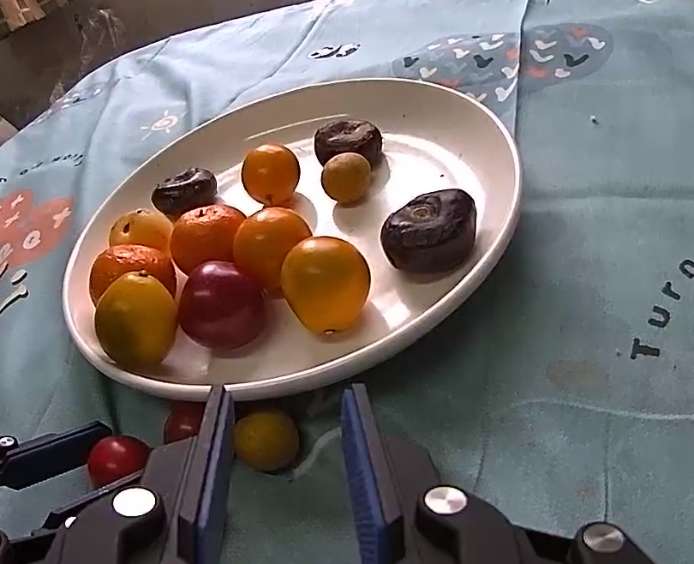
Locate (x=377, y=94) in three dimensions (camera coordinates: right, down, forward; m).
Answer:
(0.022, -0.126, 0.341)

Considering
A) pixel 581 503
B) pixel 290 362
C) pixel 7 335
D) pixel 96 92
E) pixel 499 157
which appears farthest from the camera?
pixel 96 92

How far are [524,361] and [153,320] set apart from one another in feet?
0.50

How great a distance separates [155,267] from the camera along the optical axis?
0.25m

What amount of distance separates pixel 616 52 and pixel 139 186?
351mm

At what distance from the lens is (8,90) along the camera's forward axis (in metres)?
1.29

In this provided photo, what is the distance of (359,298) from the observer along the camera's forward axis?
218mm

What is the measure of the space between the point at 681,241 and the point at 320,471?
0.616ft

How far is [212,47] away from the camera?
1.943ft

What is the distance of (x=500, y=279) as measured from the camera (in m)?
0.23

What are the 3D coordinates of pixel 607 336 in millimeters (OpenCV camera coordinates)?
(105, 22, 194)

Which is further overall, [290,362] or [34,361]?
[34,361]

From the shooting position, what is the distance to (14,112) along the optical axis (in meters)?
1.34

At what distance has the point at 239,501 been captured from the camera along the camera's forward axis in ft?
0.63

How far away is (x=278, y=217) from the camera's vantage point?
246mm

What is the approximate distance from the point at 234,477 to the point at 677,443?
17.0 centimetres

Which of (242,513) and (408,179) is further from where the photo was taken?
(408,179)

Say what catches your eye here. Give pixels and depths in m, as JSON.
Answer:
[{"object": "yellow-green fruit", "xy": [265, 440], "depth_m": 0.190}, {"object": "red tomato", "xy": [118, 457], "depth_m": 0.190}]
